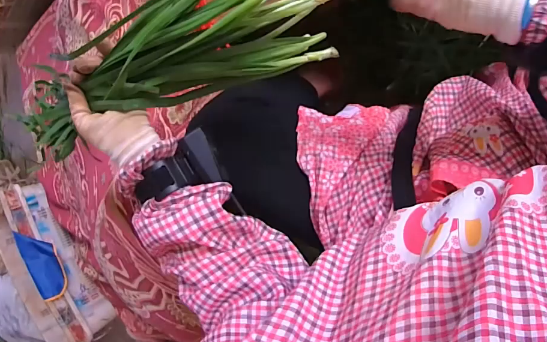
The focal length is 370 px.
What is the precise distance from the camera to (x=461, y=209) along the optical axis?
28.6cm

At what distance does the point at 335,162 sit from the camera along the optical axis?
1.542 feet

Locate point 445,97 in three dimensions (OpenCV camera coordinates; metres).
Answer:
(0.246, -0.100, 0.477)

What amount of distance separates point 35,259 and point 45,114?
98.4 centimetres

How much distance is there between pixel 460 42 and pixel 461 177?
355mm

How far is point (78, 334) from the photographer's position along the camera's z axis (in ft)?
3.788

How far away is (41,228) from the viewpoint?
1.236m

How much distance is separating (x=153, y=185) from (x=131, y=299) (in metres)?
0.471

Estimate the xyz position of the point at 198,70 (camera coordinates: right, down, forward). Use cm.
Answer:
(-8.1, -10.4, 37.7)

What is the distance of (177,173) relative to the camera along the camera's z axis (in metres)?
0.394

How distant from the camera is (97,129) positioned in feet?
1.271

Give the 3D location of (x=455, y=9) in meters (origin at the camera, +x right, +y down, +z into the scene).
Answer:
(0.155, -0.135, 0.263)

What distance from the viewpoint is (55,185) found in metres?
1.197

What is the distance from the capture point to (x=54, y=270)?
3.859 ft

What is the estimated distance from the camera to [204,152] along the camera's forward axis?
1.293 feet
